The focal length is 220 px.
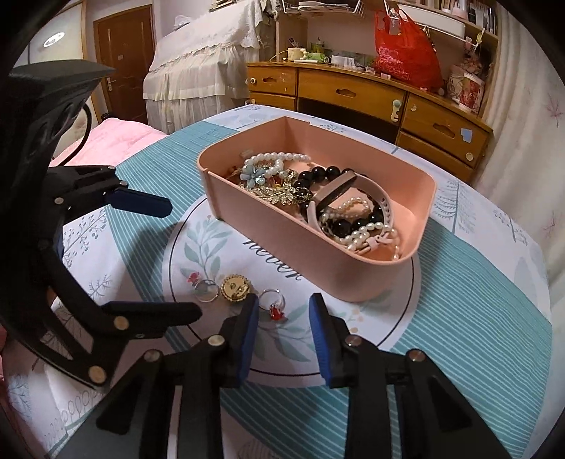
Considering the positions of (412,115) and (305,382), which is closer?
(305,382)

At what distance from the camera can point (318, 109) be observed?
34.31 inches

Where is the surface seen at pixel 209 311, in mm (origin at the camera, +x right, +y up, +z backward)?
(-47, -43, -127)

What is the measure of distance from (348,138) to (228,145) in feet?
0.374

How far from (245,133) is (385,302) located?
0.188 m

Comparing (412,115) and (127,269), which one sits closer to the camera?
(127,269)

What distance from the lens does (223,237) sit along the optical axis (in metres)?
0.166

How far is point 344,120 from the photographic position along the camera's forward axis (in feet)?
2.648

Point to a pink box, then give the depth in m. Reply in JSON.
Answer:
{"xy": [282, 230], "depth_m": 0.123}

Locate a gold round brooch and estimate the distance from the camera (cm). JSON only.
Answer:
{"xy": [234, 288], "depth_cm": 13.4}

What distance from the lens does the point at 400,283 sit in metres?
0.137

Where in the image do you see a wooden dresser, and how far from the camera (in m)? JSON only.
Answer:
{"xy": [353, 92], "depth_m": 0.678}

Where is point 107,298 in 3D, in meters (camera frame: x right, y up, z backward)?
(-0.141, -0.044, -0.127)

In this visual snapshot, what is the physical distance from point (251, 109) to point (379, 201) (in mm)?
362

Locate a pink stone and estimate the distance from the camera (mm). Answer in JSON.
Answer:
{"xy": [204, 288], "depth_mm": 137}

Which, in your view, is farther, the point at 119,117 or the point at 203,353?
the point at 119,117

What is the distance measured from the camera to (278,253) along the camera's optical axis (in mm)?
147

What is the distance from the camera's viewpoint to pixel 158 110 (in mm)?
1499

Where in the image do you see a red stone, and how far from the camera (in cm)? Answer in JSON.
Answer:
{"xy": [276, 314], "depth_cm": 12.4}

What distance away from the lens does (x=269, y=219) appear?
12.6cm

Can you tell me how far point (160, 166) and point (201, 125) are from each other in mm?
147

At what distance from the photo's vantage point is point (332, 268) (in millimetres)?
115

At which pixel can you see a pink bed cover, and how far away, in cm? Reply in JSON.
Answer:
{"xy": [117, 138], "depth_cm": 72.8}
